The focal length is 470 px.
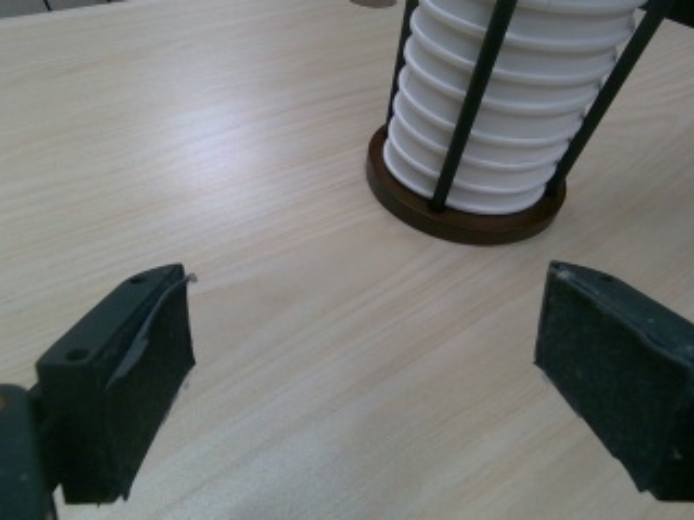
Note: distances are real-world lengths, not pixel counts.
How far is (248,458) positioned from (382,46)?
0.339 meters

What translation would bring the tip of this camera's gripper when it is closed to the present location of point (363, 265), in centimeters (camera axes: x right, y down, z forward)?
(0.4, -0.5, 10.3)

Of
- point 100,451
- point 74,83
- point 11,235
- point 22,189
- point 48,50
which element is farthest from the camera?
point 48,50

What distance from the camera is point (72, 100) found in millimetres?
287

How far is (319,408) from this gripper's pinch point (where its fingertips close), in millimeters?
72

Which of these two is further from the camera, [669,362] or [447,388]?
[447,388]

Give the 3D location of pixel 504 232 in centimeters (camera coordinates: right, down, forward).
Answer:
(7.4, -1.3, 22.8)

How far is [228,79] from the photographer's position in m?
0.324

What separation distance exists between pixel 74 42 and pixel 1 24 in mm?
69

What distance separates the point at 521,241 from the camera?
0.785ft

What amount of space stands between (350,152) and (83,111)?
0.546 ft

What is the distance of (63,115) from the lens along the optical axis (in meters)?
0.275

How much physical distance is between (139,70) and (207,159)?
118 millimetres

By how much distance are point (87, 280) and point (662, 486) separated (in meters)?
0.201

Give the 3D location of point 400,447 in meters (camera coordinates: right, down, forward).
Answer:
(0.018, 0.064, 0.162)

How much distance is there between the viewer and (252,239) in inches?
8.68

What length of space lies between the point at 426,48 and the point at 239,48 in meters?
0.213

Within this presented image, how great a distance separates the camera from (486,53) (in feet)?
0.555

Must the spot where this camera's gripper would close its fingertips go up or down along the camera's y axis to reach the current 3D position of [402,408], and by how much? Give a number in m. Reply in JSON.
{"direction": "down", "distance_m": 0.046}

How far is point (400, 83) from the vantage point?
0.222 meters

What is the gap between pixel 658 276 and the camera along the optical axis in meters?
0.233

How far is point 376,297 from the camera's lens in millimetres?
205

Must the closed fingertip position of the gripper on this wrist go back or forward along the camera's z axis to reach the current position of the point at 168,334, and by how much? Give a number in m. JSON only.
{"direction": "back", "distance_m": 0.029}

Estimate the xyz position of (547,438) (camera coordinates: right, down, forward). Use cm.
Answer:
(7.1, 6.4, 17.1)

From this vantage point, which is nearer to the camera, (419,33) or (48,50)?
(419,33)

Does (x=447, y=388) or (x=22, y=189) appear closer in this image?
(x=447, y=388)

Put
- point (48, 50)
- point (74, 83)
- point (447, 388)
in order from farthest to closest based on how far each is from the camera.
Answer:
point (48, 50) → point (74, 83) → point (447, 388)
